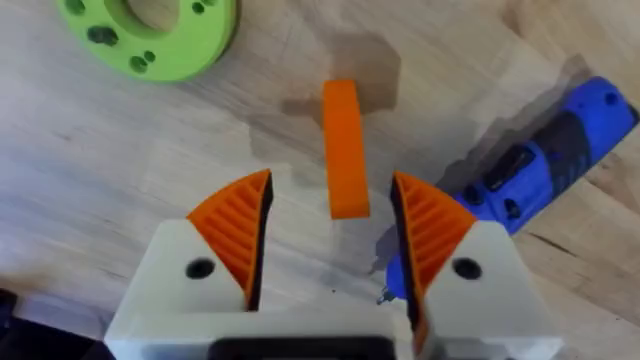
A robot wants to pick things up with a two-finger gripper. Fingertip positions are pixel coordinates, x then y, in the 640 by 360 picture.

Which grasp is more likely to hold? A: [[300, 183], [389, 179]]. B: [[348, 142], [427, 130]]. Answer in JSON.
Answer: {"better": "A", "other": "finger_hits_object"}

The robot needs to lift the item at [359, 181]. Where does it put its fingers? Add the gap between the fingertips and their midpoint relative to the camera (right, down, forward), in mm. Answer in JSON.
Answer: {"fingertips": [[305, 153], [383, 150]], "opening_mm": 41, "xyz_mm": [10, -12, 192]}

